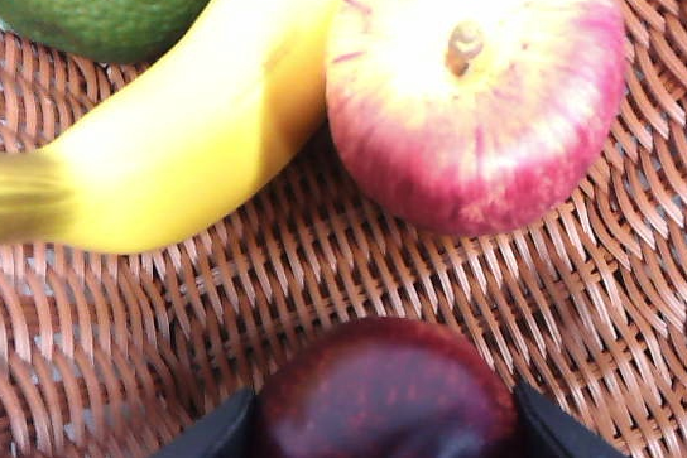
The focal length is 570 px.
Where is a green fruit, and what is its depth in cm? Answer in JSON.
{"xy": [101, 4], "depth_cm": 15.7}
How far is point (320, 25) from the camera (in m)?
0.147
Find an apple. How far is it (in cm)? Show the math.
Location: (477, 87)
Endpoints: (326, 98), (623, 98)
Size in pixels = 623 − 326 = 297 px
Actual size ≈ 6.4 cm
Depth = focal length × actual size / size in pixels = 570 × 6.4 / 297 = 12.3 cm
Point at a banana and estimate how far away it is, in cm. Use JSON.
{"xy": [164, 150], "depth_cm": 13.0}
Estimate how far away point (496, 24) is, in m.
0.119
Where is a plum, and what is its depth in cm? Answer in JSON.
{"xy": [389, 440], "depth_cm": 9.9}
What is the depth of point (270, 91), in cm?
14.5
